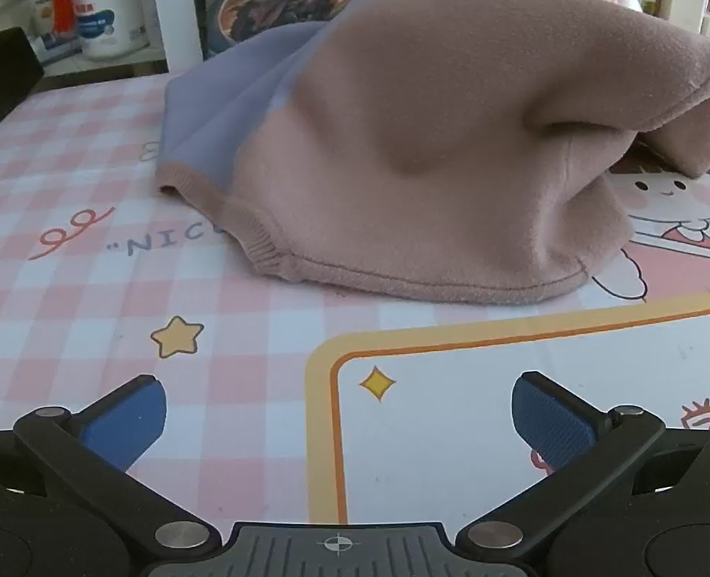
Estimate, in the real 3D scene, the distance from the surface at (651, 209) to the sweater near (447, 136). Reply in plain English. My estimate is 5.8 inches.
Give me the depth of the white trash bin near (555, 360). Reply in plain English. I don't see a white trash bin.
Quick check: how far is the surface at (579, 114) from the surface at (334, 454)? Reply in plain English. Estimated: 9.3 inches.
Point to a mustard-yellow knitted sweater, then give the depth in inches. I don't see any mustard-yellow knitted sweater in this image.
